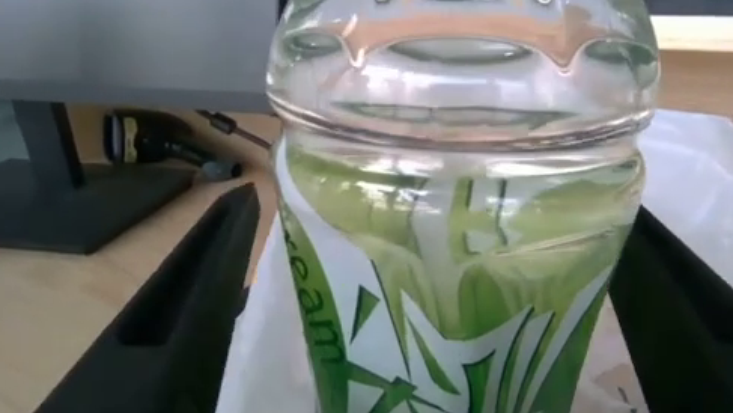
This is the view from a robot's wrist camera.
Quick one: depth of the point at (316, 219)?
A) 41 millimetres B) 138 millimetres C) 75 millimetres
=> C
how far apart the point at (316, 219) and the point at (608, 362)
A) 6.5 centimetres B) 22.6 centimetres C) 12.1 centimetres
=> B
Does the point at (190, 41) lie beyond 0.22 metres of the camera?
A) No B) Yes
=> B
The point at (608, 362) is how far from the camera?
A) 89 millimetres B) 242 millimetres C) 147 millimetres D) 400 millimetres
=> B
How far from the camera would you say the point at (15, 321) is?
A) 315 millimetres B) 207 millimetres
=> A
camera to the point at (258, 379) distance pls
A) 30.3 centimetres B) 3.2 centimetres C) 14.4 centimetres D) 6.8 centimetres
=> C
